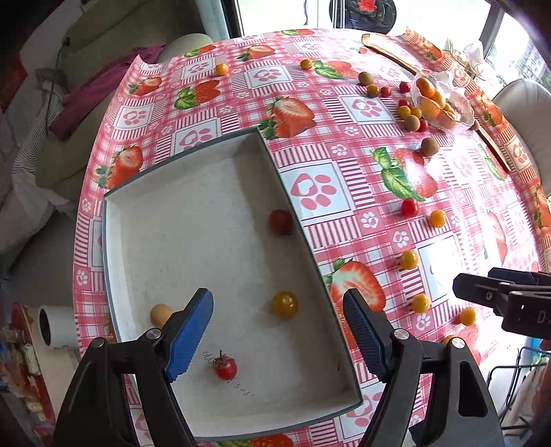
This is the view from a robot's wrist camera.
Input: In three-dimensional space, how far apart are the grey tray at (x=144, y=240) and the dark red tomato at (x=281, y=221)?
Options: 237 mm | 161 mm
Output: 161 mm
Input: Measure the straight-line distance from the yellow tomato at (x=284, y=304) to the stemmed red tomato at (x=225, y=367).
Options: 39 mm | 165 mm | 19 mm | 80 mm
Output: 80 mm
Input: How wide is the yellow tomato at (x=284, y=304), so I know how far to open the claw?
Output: 23 mm
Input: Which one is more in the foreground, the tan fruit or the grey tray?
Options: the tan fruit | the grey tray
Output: the tan fruit
